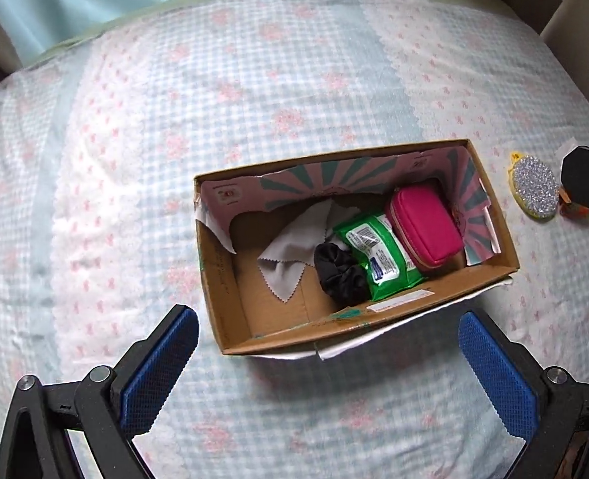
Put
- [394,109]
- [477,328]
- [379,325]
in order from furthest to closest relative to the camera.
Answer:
[394,109] > [379,325] > [477,328]

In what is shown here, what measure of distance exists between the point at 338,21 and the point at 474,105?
29.8 cm

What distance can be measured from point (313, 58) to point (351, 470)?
606 millimetres

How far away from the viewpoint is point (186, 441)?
0.31m

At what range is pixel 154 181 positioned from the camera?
1.320ft

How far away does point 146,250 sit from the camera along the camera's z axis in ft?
1.24

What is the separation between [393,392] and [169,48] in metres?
0.66

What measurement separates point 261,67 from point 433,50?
1.055 feet

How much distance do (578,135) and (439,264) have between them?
0.50 m

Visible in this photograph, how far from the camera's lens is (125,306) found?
0.36 m

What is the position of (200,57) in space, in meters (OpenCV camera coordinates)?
(-0.174, -0.312, 0.459)

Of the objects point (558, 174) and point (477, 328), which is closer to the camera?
point (477, 328)

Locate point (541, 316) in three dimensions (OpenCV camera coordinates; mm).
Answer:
(359, 123, 342)

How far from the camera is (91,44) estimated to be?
480 millimetres

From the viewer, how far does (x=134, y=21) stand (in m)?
0.48

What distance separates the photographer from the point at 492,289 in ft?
1.18

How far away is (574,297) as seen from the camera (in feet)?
1.12

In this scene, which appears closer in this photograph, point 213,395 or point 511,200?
point 213,395

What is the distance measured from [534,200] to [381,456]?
0.43m

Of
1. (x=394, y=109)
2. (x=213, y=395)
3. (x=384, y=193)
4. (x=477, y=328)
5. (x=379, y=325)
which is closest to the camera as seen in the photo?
(x=477, y=328)

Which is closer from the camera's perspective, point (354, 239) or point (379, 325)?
point (379, 325)

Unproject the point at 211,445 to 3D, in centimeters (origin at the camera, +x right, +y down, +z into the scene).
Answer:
(-10.9, 25.3, 31.3)

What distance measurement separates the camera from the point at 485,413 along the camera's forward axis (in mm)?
310
